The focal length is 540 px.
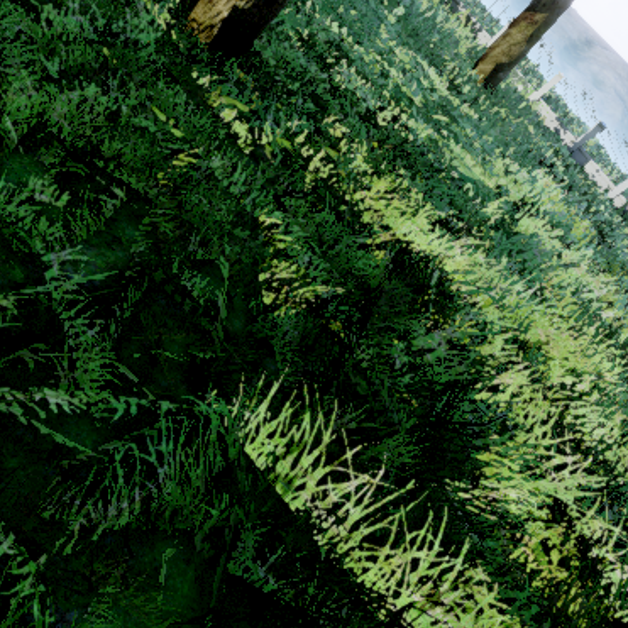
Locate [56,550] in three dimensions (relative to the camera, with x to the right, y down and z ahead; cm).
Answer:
(-114, 104, 250)

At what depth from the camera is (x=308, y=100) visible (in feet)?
23.8

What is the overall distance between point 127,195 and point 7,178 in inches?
32.7

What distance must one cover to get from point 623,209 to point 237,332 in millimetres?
27184

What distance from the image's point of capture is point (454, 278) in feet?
23.0

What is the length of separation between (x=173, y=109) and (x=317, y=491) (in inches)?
143

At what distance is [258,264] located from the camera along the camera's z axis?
4.47 metres

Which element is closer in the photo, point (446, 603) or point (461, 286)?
point (446, 603)

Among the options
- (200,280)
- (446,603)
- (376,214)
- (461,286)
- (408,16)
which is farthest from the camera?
(408,16)

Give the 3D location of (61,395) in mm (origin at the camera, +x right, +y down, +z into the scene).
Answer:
(-1282, 404, 2820)

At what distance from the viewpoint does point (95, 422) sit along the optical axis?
115 inches

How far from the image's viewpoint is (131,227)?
384 cm

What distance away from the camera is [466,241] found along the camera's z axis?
7847mm

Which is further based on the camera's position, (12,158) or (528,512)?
(528,512)

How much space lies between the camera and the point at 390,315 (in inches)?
210

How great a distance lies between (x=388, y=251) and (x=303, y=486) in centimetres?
305

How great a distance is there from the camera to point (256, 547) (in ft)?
10.5

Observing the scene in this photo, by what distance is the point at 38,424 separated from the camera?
2.70 metres

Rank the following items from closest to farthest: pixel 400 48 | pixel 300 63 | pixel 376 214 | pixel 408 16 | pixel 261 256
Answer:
pixel 261 256, pixel 376 214, pixel 300 63, pixel 400 48, pixel 408 16

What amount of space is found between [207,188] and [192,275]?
1.07 m

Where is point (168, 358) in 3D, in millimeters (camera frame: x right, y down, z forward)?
(-914, 266, 3466)

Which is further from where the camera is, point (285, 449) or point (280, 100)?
point (280, 100)

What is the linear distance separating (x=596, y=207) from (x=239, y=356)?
21.4 m
